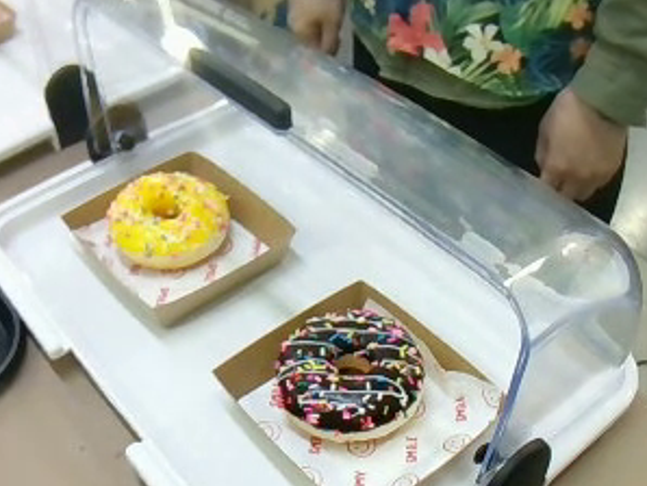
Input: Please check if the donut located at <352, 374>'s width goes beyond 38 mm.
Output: Yes.
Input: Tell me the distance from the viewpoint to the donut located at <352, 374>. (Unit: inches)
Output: 18.8
